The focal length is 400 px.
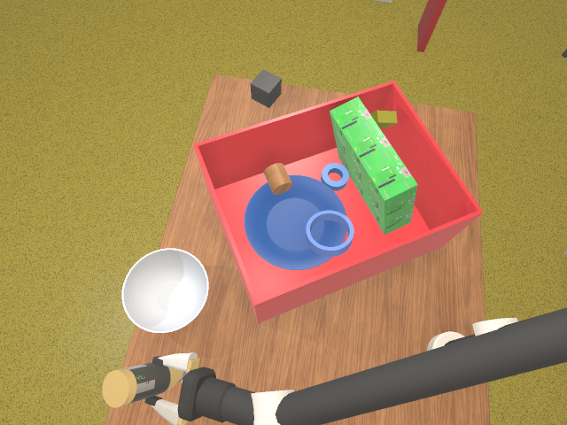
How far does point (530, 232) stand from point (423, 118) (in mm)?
896

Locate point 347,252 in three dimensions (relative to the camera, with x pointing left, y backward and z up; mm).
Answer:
(-128, -790, -80)

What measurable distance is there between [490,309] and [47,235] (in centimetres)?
161.7

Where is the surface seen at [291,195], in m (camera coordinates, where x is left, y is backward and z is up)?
(-0.018, -0.833, 0.036)

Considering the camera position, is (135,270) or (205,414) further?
(135,270)

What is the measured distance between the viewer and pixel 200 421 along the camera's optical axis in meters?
0.663

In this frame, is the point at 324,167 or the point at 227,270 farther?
the point at 324,167

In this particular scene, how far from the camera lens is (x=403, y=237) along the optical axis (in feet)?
2.646

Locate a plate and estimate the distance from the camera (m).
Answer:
(288, 221), 0.810 m

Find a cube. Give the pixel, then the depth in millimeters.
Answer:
[266,88], 894 millimeters

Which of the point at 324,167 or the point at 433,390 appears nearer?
the point at 433,390

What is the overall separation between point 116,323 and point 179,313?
0.735 m

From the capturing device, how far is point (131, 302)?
0.705m

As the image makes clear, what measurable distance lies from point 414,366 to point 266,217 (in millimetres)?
449

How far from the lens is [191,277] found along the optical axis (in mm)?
752

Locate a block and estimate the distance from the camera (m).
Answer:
(384, 118), 0.737 m

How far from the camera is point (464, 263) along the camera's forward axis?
31.12 inches

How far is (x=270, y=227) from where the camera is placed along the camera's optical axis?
2.637 ft

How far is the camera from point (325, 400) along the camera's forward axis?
472mm

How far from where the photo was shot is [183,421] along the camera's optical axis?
0.574 metres
